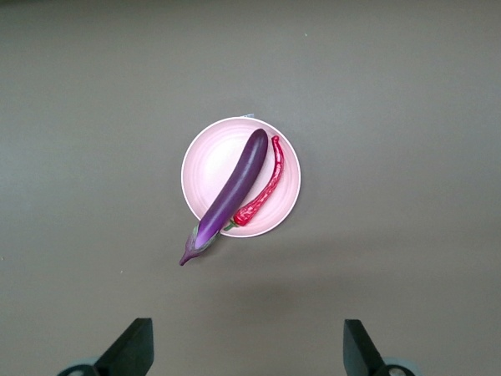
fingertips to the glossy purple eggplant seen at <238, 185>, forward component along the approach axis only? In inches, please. 14.0
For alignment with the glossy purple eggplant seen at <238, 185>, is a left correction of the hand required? yes
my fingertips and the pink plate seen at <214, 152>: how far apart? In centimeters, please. 42.0
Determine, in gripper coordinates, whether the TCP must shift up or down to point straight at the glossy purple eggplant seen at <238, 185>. up
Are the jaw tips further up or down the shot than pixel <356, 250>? down
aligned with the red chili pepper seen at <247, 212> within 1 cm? no
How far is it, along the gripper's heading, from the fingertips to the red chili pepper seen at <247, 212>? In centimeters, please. 37.7
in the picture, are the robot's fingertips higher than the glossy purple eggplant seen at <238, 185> no
